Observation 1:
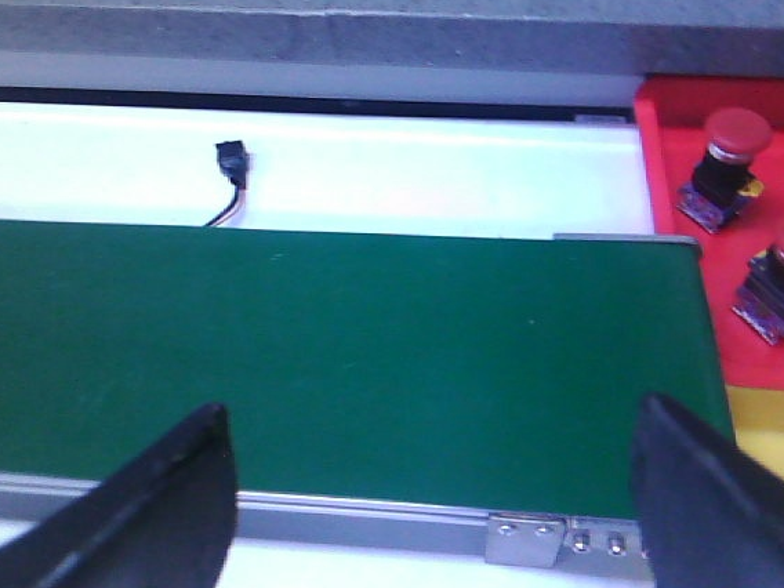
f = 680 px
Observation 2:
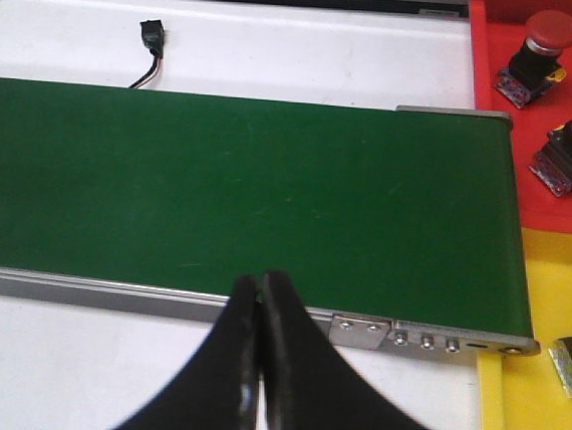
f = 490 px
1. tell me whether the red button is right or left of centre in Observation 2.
right
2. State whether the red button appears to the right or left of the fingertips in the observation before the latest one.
right
